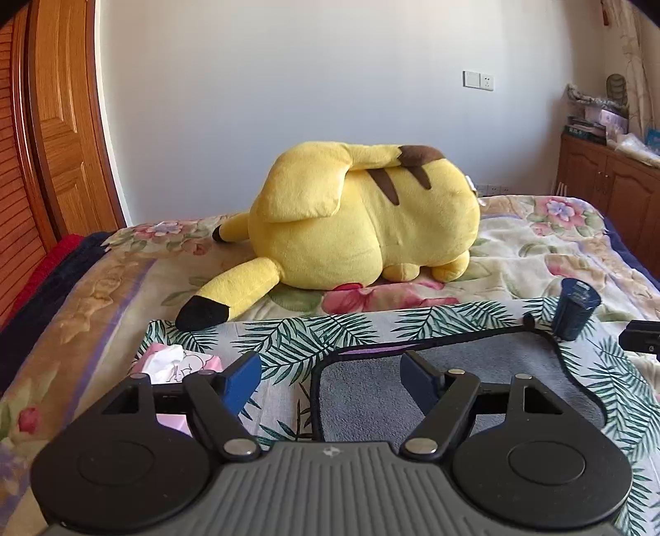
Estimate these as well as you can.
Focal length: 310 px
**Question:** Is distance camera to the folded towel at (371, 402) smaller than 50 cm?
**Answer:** Yep

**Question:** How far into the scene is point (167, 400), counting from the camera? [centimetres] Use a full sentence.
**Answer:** The distance between the lens and point (167, 400) is 8.3 cm.

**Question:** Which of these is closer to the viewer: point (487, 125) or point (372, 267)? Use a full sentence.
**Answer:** From the camera's viewpoint, the closer of point (487, 125) and point (372, 267) is point (372, 267).

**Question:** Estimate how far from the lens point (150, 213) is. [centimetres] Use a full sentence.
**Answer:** From the viewpoint of this photo, point (150, 213) is 146.1 cm away.

